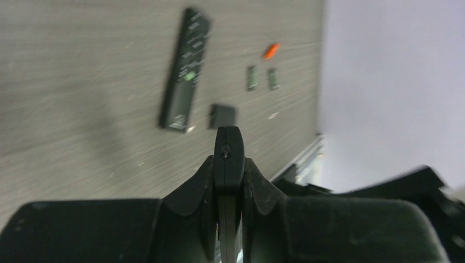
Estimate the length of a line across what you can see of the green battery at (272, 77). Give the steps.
Real span ≈ 4.4 cm
Opposite edges: (270, 68), (275, 89)
Apparent span = √((275 − 270)² + (89 − 68)²) = 22 px
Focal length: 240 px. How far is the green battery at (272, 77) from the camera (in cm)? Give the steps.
Depth = focal length × real span / apparent span = 240 × 4.4 / 22 = 48.0 cm
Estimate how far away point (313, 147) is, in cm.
75.7
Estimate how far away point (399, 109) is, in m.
0.631
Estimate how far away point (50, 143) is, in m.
0.203
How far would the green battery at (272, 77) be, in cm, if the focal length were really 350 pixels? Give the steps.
Depth = focal length × real span / apparent span = 350 × 4.4 / 22 = 70.0 cm
